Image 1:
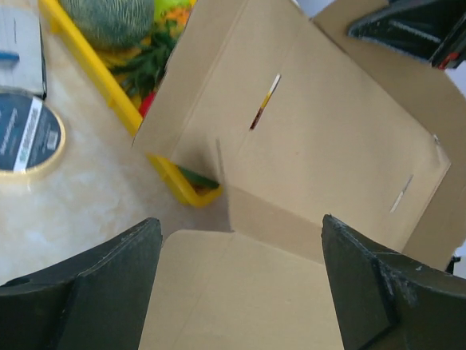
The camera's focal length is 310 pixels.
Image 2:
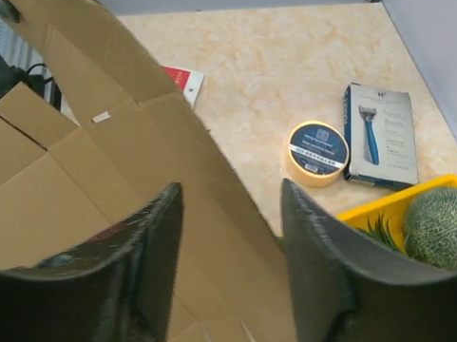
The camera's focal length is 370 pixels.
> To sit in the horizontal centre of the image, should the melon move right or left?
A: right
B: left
B
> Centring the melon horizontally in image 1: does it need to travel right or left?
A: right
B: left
A
